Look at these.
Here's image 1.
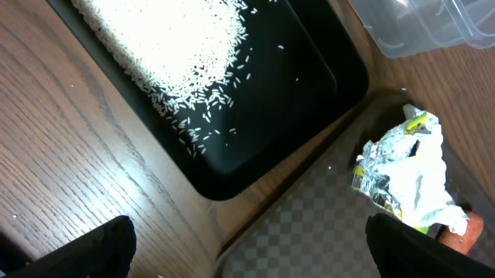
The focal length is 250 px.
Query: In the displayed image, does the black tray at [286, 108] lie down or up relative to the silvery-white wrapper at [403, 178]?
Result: up
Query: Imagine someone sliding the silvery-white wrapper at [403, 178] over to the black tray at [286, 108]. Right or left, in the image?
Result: left
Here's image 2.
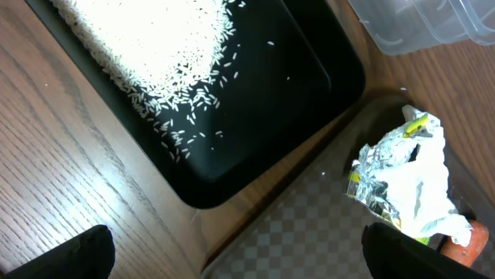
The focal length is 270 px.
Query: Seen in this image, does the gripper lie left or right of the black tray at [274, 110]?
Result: left
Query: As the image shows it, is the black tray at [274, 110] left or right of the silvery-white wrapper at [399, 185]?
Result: left
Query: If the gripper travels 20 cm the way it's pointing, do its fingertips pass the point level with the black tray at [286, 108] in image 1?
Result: yep
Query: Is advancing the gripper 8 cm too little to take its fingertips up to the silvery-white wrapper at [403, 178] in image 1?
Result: yep
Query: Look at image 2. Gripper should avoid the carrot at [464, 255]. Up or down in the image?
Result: up
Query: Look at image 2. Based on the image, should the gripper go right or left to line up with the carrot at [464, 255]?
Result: right
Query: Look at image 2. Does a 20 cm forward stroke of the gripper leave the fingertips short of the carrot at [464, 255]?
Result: nope
